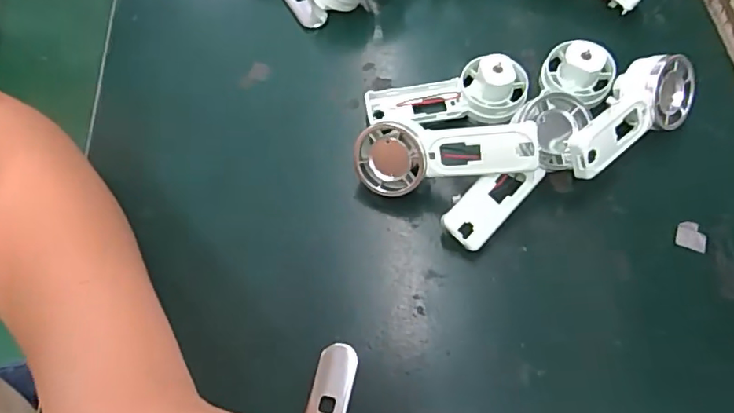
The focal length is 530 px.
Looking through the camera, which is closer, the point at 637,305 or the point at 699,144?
the point at 637,305

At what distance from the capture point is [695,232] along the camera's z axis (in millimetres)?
281

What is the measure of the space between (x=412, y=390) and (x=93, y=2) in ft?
4.66

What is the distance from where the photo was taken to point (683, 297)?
0.880 feet

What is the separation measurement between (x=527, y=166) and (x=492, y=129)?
0.081ft

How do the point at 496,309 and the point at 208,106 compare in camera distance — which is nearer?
the point at 496,309

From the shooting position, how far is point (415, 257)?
28.6 cm

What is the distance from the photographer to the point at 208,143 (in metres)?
0.33

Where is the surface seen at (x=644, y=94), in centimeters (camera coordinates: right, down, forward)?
(14.6, -5.9, 28.1)

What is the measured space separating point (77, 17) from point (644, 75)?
1430mm

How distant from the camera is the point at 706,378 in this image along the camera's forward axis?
0.828ft

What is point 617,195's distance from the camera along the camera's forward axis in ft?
0.97

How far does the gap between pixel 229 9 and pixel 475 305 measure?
26.5cm

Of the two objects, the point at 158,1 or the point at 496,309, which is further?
the point at 158,1

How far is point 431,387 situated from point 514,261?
80 mm

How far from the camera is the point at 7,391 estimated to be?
360 mm

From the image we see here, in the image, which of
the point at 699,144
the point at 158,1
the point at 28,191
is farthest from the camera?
the point at 158,1

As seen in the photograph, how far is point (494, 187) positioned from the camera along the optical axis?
276mm

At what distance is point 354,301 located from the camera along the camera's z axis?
27.6cm

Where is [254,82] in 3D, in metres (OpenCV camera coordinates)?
(-0.073, -0.080, 0.343)

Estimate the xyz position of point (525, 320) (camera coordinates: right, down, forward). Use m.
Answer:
(0.080, 0.058, 0.269)

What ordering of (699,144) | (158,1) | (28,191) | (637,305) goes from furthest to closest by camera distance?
(158,1) → (699,144) → (637,305) → (28,191)

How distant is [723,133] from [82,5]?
145.3 cm
